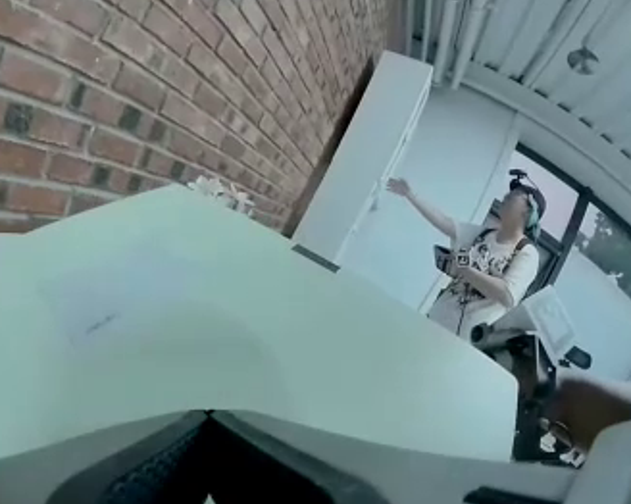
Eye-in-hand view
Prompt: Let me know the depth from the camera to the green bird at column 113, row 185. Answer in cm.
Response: no green bird visible

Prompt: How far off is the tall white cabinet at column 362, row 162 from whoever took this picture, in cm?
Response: about 144.8 cm

